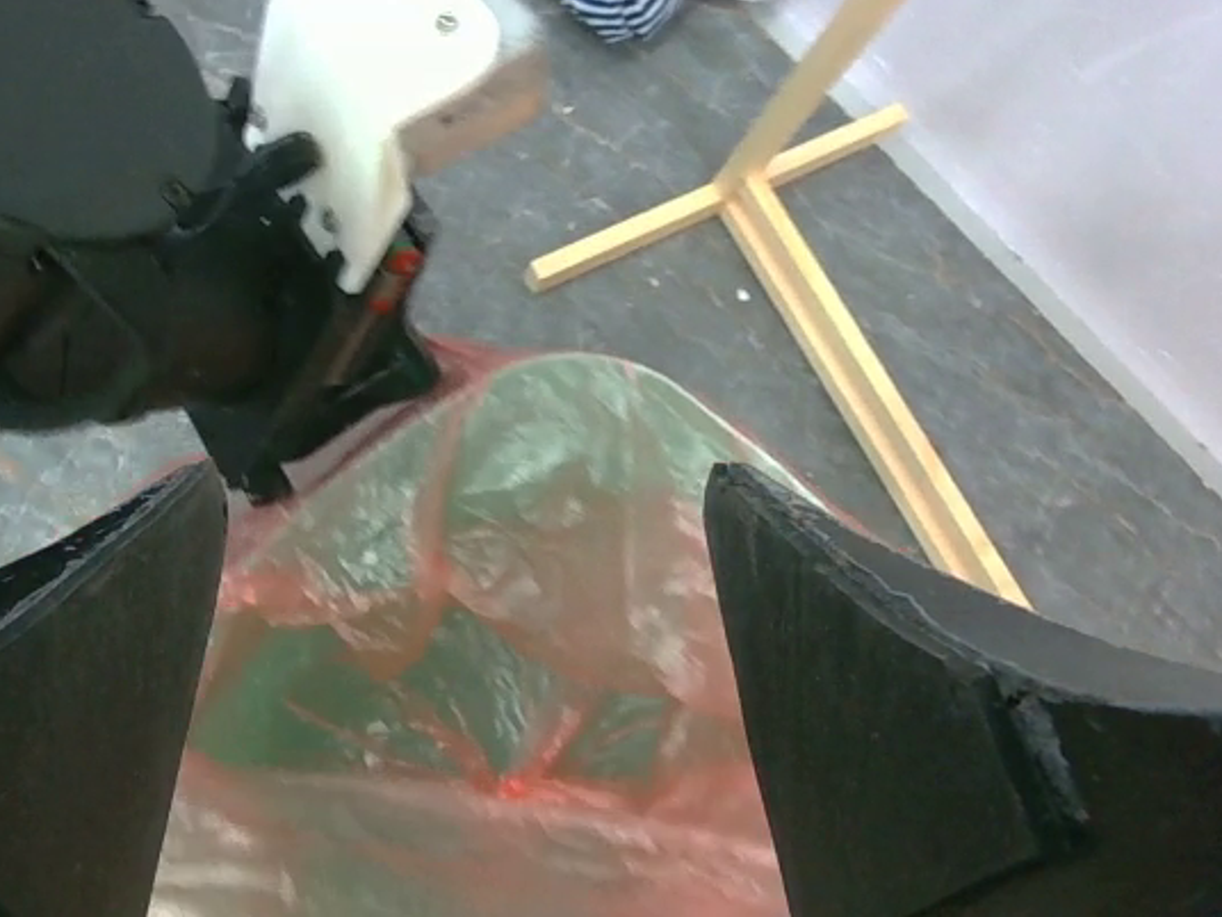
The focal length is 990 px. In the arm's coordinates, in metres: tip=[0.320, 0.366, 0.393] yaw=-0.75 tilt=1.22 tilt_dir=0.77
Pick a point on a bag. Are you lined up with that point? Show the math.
Bag: pixel (516, 598)
Where the gripper would land if lowered straight down: (399, 589)
Error right in the image ≈ 0.038 m
Error up in the image ≈ 0.000 m
Image right, in the arm's axes = (cos(yaw), sin(yaw)) = (cos(-0.75), sin(-0.75)) = (0.732, -0.682)
Image up, in the arm's axes = (-sin(yaw), cos(yaw)) = (0.682, 0.732)
Move = error right × image right + error up × image up = 0.038 × (0.732, -0.682) + 0.000 × (0.682, 0.732) = (0.028, -0.026) m
New position = tip + move = (0.320, 0.366) + (0.028, -0.026) = (0.348, 0.340) m
Distance to move = √(0.028² + (-0.026)²) = 0.038 m
Lined up (within 0.02 m)? 0.038 ≥ 0.02, so no
